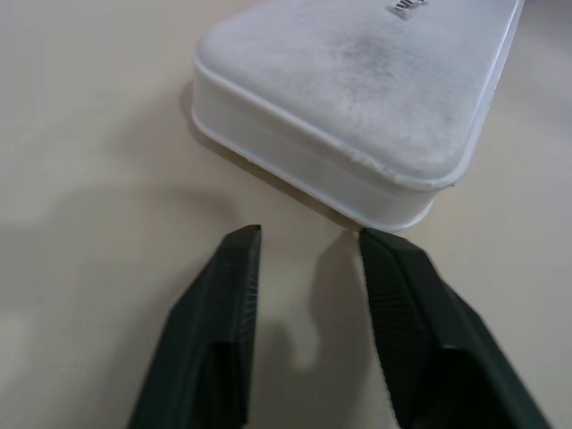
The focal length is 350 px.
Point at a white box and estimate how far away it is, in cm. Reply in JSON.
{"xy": [358, 100], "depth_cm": 9.5}
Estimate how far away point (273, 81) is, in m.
0.10
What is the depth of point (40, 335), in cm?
8.6
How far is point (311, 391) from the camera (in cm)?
8.4
